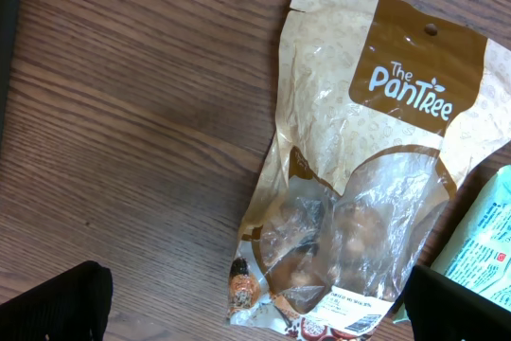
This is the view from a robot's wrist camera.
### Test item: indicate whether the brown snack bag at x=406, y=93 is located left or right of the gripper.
right

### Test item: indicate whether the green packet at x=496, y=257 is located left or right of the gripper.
right

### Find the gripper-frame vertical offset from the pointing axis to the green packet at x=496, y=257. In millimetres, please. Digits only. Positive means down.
59

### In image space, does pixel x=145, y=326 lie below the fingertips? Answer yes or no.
yes

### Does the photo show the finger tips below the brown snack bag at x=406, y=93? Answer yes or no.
yes

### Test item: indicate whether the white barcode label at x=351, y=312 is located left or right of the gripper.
right

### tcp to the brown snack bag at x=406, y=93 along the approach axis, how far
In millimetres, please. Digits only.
90

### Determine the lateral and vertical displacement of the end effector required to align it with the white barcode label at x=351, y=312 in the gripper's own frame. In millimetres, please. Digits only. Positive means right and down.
61, 88

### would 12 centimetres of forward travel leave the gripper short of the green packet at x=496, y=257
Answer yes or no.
no

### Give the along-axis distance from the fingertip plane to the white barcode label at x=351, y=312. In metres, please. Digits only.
0.060

